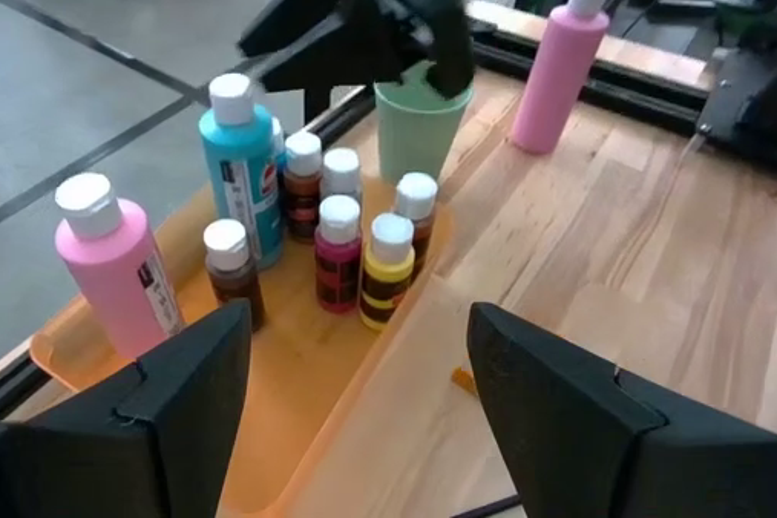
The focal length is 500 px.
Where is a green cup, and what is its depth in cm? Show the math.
Pixel: (422, 117)
Opposite edges: (379, 124), (461, 119)
Size in the image = sqrt((461 - 379)**2 + (124 - 119)**2) = 82 px
Actual size ~ 6.6 cm
Distance = focal length * actual size / size in the image = 500 * 6.6 / 82 = 40.2 cm
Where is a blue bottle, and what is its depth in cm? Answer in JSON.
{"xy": [238, 121], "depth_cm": 31.8}
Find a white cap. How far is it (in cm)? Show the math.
Pixel: (88, 203)
Opposite edges: (75, 177), (104, 235)
Size in the image = sqrt((104 - 75)**2 + (235 - 177)**2) = 65 px
Actual size ~ 3.2 cm
Distance = focal length * actual size / size in the image = 500 * 3.2 / 65 = 24.6 cm
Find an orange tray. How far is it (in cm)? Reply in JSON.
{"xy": [316, 347], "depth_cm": 37.3}
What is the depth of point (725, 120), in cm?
51.9
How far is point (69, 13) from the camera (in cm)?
269.2
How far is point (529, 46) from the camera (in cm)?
64.2
